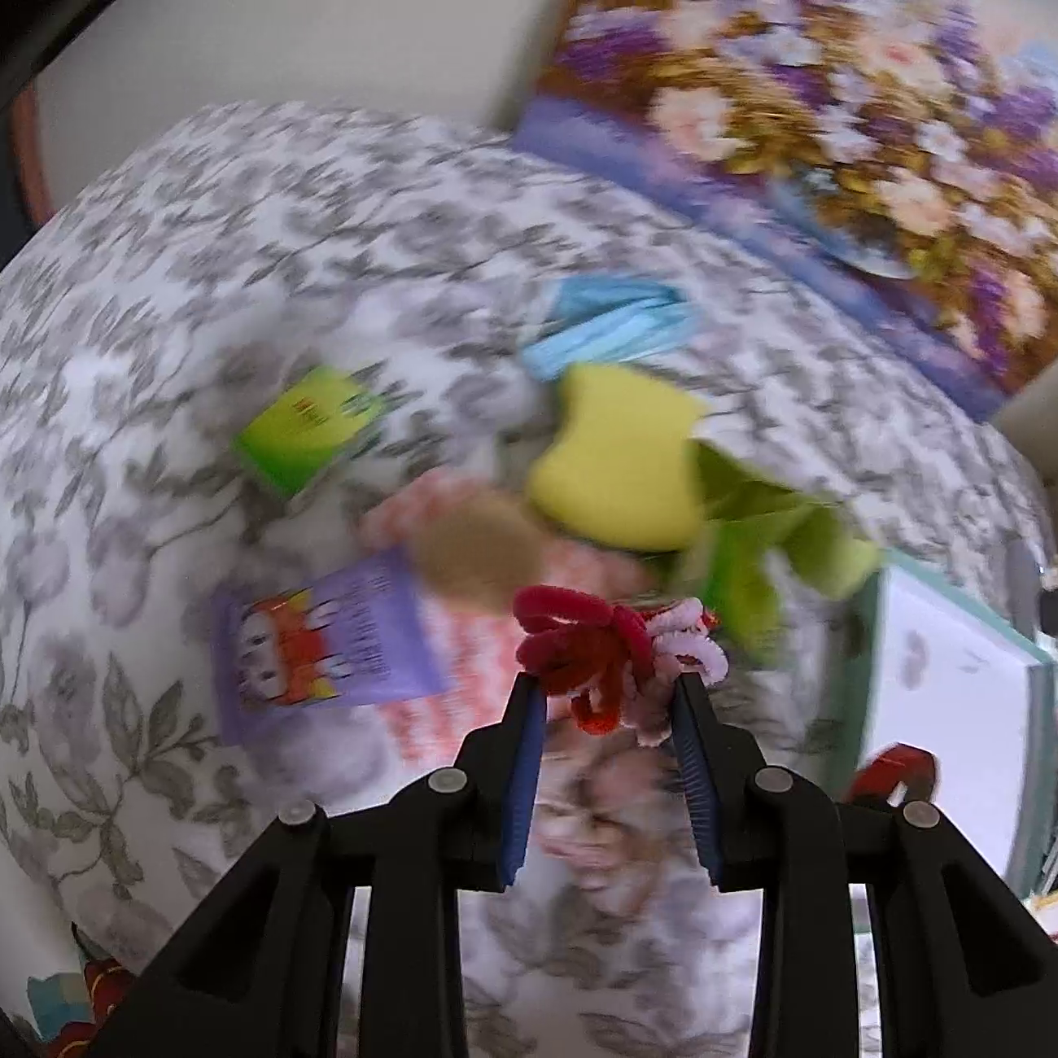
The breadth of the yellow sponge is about seven centimetres.
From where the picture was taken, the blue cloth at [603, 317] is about twenty-three centimetres away.
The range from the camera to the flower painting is twenty-eight centimetres.
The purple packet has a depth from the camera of seventeen centimetres.
